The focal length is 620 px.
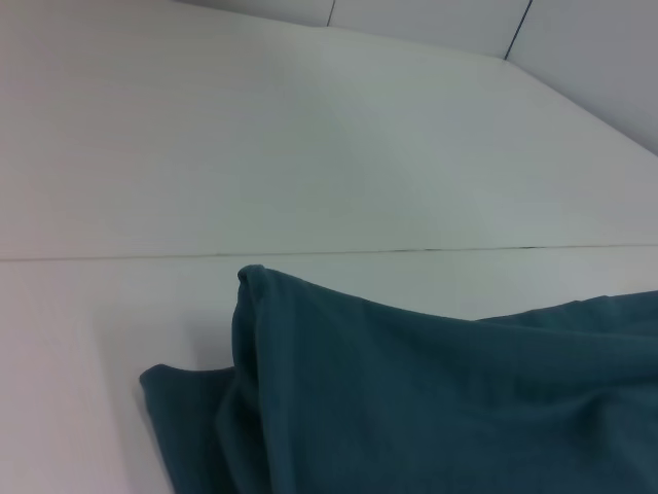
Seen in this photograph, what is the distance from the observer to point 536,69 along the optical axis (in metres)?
1.15

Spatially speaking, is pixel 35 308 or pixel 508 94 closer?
pixel 35 308

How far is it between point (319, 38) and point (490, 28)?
1.226 feet

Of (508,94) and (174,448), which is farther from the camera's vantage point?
(508,94)

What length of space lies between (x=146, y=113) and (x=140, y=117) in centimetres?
1.3

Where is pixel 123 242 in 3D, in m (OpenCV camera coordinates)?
(-0.125, -0.005, 0.398)

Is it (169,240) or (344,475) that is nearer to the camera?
(344,475)

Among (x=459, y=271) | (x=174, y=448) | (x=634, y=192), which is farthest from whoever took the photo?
(x=634, y=192)

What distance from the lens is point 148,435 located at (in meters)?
0.28

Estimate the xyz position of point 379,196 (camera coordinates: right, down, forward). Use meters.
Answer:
(0.052, -0.049, 0.561)

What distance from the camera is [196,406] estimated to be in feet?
0.99

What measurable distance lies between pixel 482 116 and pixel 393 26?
0.968ft

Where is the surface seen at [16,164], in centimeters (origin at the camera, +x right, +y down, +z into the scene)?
(-21.1, -6.0, 43.7)

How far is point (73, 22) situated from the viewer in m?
0.71

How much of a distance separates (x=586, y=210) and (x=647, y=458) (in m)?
0.38

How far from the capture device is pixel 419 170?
636 mm

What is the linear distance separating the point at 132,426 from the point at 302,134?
0.40m

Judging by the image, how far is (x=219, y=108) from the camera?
24.42 inches

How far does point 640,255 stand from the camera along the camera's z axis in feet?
2.02

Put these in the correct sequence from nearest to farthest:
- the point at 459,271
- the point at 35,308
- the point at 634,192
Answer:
the point at 35,308 < the point at 459,271 < the point at 634,192

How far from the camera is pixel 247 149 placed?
22.12 inches

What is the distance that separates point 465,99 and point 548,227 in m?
0.36

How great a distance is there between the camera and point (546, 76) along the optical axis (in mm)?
1134
